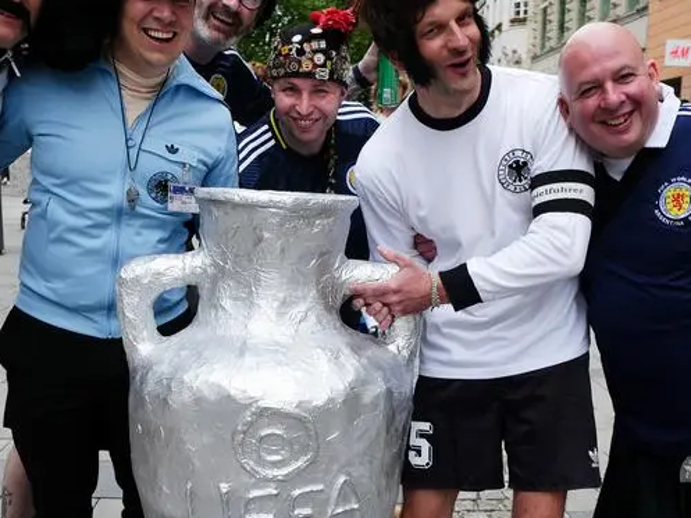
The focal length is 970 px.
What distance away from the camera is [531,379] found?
227 cm

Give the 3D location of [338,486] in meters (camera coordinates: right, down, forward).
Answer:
(-0.01, 0.46, 1.92)

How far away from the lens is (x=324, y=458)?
6.19 feet

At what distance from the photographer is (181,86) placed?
2.50 metres

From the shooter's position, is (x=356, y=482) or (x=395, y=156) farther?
(x=395, y=156)

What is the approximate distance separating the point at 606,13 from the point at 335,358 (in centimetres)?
3322

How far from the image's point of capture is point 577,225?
6.90 feet

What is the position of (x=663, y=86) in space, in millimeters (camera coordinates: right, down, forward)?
(746, -398, 2325)

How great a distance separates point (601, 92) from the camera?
6.90 ft

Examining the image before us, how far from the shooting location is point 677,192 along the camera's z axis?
7.09 ft

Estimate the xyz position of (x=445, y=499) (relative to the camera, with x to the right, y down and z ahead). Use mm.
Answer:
(254, 612, 2408)

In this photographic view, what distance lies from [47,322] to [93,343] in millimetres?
126

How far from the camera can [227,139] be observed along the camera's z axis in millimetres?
2541

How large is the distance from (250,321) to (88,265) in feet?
1.94

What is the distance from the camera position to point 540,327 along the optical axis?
7.42ft

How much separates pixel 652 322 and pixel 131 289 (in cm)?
116

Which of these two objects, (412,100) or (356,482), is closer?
(356,482)

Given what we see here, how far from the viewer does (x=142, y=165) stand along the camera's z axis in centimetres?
241

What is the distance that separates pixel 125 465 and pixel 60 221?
28.0 inches

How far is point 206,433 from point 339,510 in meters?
0.32
